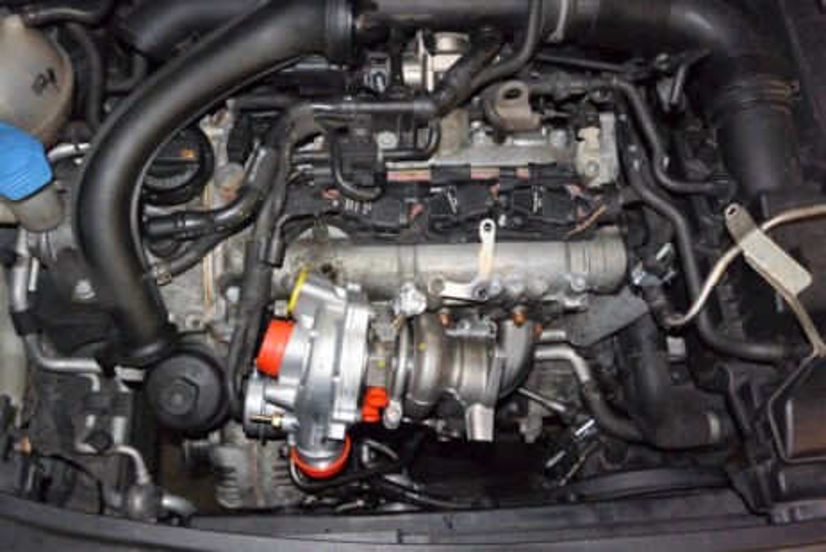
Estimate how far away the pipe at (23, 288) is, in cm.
68.1
